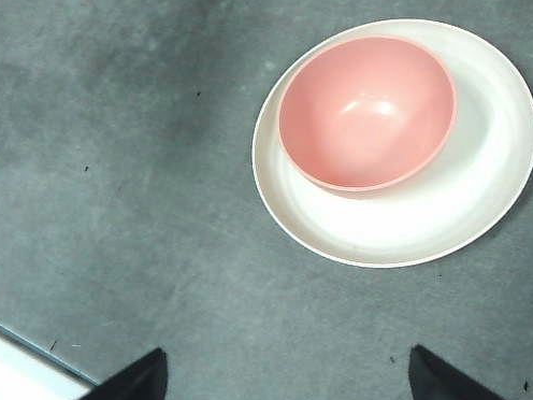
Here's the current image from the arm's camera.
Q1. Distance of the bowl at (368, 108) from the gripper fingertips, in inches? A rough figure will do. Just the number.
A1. 12

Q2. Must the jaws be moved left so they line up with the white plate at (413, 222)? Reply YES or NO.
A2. NO

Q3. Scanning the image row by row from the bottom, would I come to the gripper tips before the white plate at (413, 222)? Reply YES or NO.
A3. YES

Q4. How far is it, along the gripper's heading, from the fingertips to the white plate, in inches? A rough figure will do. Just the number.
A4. 9

